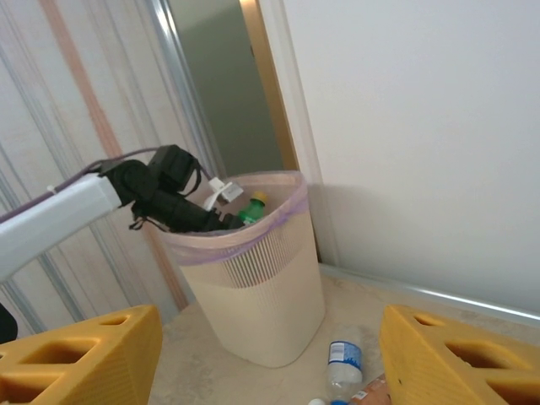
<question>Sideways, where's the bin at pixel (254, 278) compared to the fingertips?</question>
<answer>26 mm left</answer>
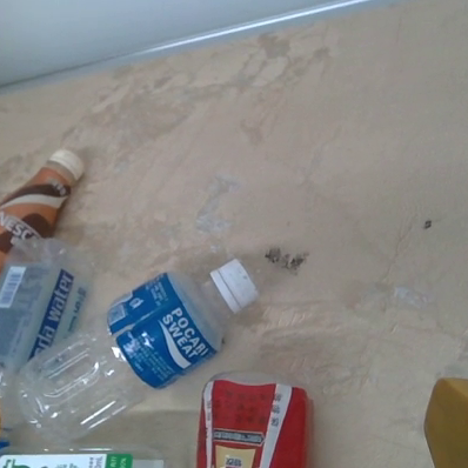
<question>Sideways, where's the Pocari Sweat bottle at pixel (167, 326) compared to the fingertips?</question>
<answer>26 mm left</answer>
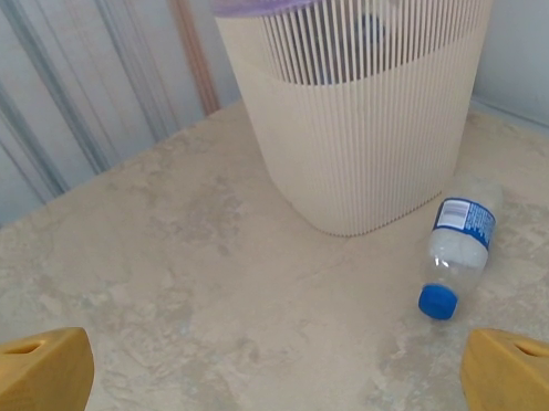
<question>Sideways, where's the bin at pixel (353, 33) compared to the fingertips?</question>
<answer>56 mm right</answer>
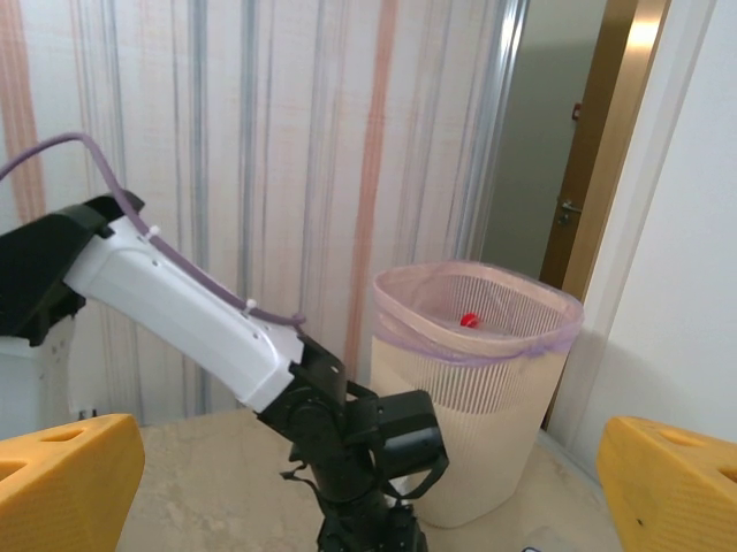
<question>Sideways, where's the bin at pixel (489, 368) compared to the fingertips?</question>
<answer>131 mm right</answer>
